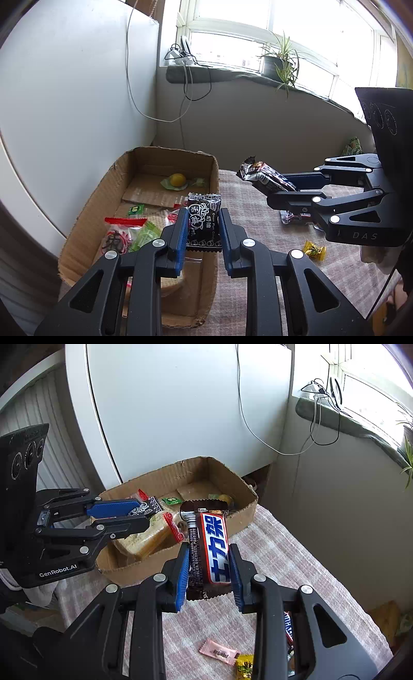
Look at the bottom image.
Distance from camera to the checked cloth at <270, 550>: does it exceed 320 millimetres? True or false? False.
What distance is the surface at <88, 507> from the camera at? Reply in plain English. Along the camera's viewing axis, the surface at <88, 507> is 128 millimetres out.
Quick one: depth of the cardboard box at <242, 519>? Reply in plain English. The distance between the lens and the cardboard box at <242, 519> is 243 millimetres.
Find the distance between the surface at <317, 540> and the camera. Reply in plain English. The range from the camera to the surface at <317, 540> is 597 millimetres.
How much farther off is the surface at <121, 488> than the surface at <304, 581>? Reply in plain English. The surface at <121, 488> is more remote from the camera than the surface at <304, 581> by 78 millimetres.
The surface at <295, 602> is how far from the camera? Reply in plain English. The distance from the camera to the surface at <295, 602> is 61 millimetres.
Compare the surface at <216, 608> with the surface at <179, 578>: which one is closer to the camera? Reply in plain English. Between the surface at <179, 578> and the surface at <216, 608>, the nearer to the camera turns out to be the surface at <179, 578>.
